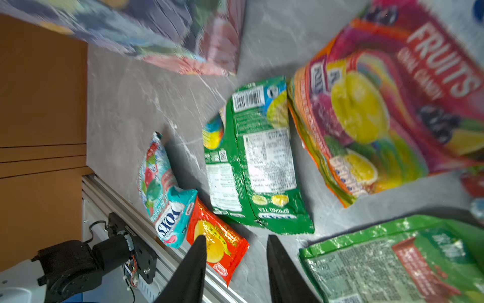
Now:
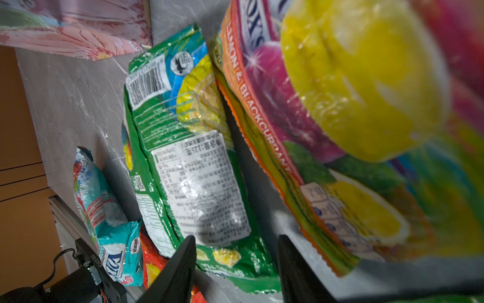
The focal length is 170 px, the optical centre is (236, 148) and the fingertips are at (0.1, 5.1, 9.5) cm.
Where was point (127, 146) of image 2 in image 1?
[217, 132]
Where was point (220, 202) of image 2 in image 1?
[282, 167]
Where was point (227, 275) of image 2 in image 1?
[275, 216]
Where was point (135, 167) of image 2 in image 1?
[223, 145]
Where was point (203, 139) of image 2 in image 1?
[279, 131]
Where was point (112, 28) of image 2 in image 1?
[223, 64]
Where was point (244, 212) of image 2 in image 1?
[294, 174]
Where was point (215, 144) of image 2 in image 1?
[284, 135]
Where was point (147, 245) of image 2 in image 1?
[204, 206]
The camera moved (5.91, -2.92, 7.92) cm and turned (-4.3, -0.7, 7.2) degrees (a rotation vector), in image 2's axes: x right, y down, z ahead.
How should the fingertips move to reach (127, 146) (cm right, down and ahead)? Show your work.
Match in image 1: (217, 132)
Lens distortion: small
With the camera's turn undone = (217, 132) rotated by (4.3, 0.7, -7.2) degrees = (216, 121)
Disparity in x = 216 - 127 = 89 px
Pixels from centre = 216 - 236 = -20 px
Depth = (focal length * move right - pixels from centre * move ahead) / disparity = (170 * 5.91 - (-20) * 7.92) / 89 = (1004.7 - (-158.4)) / 89 = 1163.1 / 89 = 13.1 cm
Right of the camera = (x - centre x) * depth / focal length = (127 - 236) * 13.1 / 170 = -8.4 cm
Down from the camera = (y - centre y) * depth / focal length = (146 - 148) * 13.1 / 170 = -0.2 cm
From the fingertips = (right, down, depth) - fingertips = (-8.4, -0.2, 13.1) - (0.1, 5.1, 9.5) = (-8.5, -5.3, 3.6) cm
If I closed now, would that point be between the fingertips? no
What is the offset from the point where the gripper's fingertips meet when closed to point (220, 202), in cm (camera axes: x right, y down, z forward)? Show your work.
Match in image 1: (282, 167)
Lens distortion: small
With the camera's turn undone = (282, 167) rotated by (4.3, 0.7, -7.2) degrees = (285, 148)
Disparity in x = 285 - 220 = 65 px
Pixels from centre = 285 - 236 = 49 px
Depth = (focal length * move right - pixels from centre * move ahead) / disparity = (170 * 5.91 - 49 * 7.92) / 65 = (1004.7 - 388.08) / 65 = 616.62 / 65 = 9.5 cm
Right of the camera ~ -0.9 cm
Down from the camera ~ 2.8 cm
From the fingertips = (right, down, depth) - fingertips = (-0.9, 2.8, 9.5) - (0.1, 5.1, 9.5) = (-1.0, -2.3, 0.0) cm
If I closed now, would that point be between the fingertips? no
